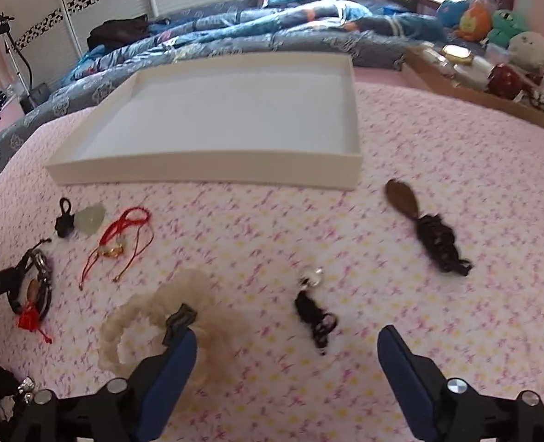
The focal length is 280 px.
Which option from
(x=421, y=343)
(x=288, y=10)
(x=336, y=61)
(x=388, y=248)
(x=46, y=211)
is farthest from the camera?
(x=288, y=10)

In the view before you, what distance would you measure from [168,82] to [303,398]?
44.9 cm

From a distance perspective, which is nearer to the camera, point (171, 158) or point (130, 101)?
point (171, 158)

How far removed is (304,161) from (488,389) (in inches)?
7.70

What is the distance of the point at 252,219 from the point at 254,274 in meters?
0.044

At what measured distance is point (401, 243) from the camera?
0.179 metres

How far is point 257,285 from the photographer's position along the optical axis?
0.170 meters

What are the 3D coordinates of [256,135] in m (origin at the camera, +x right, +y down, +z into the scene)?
(-0.016, -0.083, 0.268)

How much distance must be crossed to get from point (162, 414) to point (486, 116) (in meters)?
0.446

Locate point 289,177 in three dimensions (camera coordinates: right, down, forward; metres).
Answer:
(0.013, -0.033, 0.214)

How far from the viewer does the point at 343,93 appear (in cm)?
31.0

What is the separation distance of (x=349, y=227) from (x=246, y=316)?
0.092 metres

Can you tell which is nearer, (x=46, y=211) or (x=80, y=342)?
(x=80, y=342)

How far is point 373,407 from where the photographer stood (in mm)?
117

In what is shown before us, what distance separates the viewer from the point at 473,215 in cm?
18.9

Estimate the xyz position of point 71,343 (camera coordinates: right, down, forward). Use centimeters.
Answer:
(-14.6, 8.1, 15.1)

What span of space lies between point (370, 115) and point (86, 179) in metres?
0.310

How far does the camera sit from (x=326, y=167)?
0.199 m

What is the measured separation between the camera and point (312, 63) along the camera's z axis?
1.133ft

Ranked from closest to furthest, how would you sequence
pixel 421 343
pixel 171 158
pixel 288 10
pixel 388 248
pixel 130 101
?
pixel 421 343
pixel 388 248
pixel 171 158
pixel 130 101
pixel 288 10

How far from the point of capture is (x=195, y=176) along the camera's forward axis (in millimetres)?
228

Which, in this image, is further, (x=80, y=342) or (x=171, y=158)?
(x=171, y=158)

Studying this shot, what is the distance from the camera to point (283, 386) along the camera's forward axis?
13.0 centimetres
